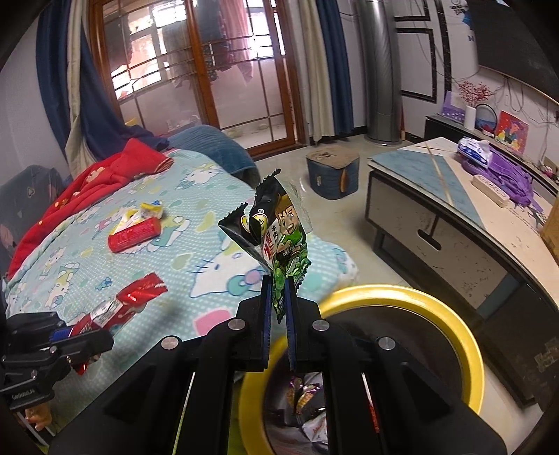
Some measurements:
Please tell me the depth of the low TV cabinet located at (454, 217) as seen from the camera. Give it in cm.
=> About 43.8 cm.
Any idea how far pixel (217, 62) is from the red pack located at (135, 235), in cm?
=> About 185.0 cm.
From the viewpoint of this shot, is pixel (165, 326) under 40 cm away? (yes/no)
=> Yes.
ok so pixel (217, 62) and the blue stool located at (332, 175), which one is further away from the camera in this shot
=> Pixel (217, 62).
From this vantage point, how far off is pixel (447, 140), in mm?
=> About 819 mm.
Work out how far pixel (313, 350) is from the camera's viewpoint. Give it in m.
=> About 0.069 m.
